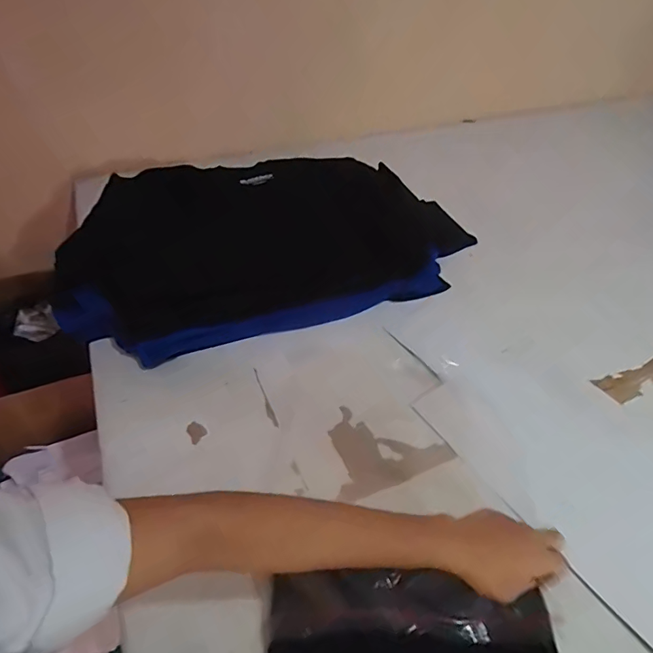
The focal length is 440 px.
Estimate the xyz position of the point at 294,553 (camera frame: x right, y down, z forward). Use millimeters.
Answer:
(-23, 168, 320)

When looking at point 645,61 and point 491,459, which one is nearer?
point 491,459

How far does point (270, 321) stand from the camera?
725 millimetres

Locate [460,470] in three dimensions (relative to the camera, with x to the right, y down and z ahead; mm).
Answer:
(170, 183, 553)

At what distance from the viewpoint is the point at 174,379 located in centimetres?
65.3

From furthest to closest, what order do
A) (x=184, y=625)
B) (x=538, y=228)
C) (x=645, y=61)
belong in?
(x=645, y=61), (x=538, y=228), (x=184, y=625)

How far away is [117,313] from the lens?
28.33 inches

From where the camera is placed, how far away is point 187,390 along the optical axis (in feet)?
2.099

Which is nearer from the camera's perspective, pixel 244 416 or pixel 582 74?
pixel 244 416

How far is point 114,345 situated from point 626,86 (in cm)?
218.9

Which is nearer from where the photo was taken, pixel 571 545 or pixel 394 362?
pixel 571 545

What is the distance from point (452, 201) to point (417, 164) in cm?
11.9

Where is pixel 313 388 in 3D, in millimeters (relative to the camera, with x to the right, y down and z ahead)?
(-19, 91, 639)

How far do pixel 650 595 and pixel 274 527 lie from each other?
402 mm

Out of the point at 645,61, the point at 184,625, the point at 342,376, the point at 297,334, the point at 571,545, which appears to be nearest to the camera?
the point at 184,625

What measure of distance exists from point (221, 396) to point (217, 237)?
26.2cm

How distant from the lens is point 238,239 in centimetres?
74.0

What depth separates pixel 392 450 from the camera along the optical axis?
57.6 cm

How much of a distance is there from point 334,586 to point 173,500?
201 millimetres

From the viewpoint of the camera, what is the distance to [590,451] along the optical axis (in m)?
0.540

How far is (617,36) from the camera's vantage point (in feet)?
5.589

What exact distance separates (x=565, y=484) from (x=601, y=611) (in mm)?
128

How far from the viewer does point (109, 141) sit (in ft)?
2.764
